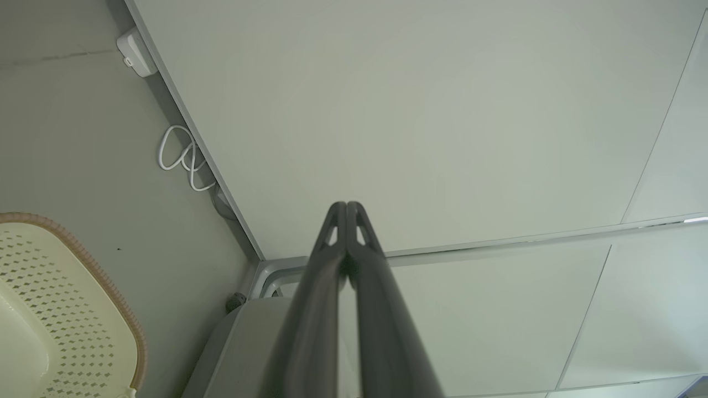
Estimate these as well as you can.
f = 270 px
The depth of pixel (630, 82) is 58.3 centimeters.
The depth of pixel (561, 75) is 58.3 centimeters.
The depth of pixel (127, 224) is 53.8 centimeters.
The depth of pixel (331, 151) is 70.3 centimeters.
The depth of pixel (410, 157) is 70.5 centimeters.
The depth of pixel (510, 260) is 87.6 centimeters.
